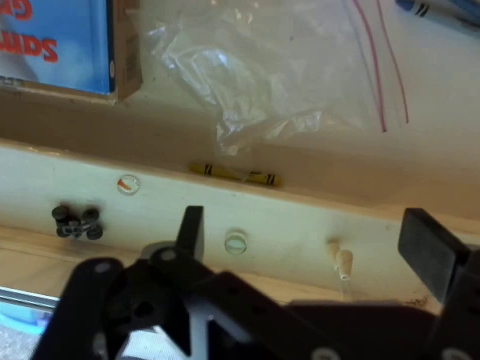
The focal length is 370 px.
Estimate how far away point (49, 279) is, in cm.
29.3
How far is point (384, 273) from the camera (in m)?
0.312
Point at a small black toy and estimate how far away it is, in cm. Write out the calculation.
Location: (78, 222)
Endpoints: (55, 221), (101, 224)
Span in the image = sqrt((101 - 55)^2 + (224 - 221)^2) = 46 px
True span ≈ 3.6 cm
Depth = focal length * true span / span in the image = 370 * 3.6 / 46 = 29.0 cm
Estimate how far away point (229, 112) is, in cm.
24.8
